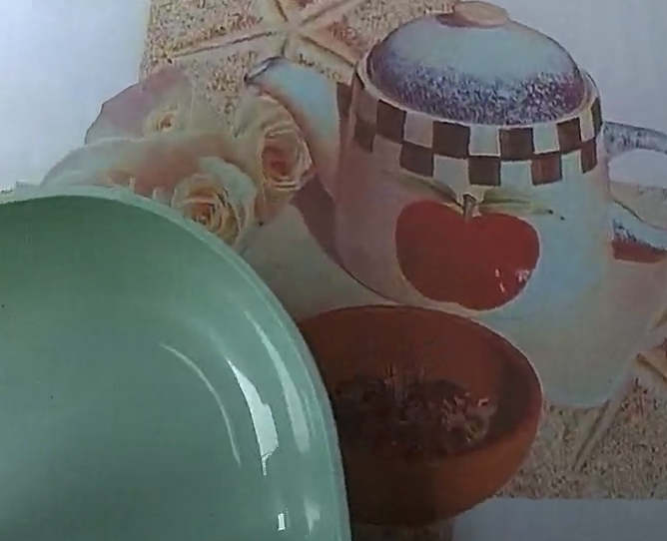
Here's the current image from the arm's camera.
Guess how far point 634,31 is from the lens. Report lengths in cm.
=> 14.5 centimeters
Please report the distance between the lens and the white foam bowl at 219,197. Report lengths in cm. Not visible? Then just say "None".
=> None
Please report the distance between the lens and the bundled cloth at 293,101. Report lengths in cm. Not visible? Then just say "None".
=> None
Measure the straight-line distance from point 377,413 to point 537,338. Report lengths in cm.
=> 4.0 centimeters
